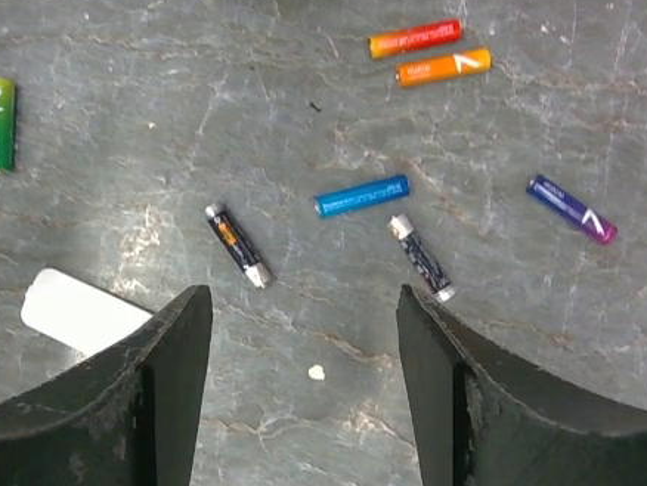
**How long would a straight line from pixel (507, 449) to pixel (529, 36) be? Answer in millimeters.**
I'd say 250 millimeters.

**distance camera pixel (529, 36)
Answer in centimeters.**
27.3 centimeters or so.

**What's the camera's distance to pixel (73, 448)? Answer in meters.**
Pixel (73, 448) sits about 0.062 meters away.

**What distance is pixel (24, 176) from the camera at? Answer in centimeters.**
Pixel (24, 176) sits about 26.2 centimeters away.

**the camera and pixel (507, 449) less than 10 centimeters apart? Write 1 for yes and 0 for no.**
1

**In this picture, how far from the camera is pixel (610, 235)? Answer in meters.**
Estimated at 0.257 meters.

